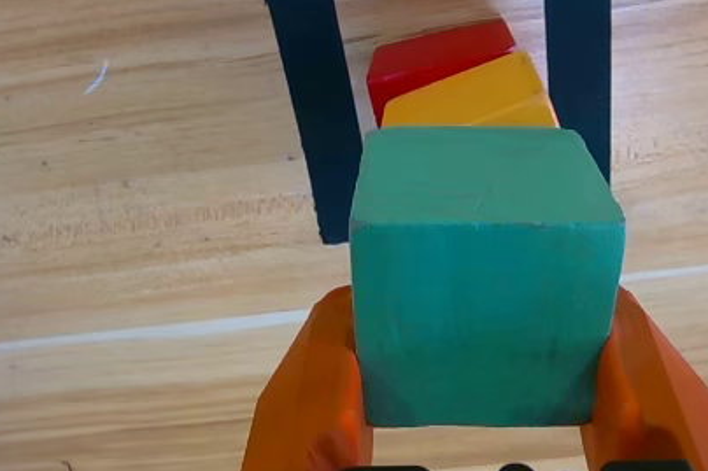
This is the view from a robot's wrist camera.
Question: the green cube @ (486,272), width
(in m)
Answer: roughly 0.039 meters

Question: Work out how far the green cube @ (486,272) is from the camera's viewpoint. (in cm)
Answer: roughly 10.1 centimeters

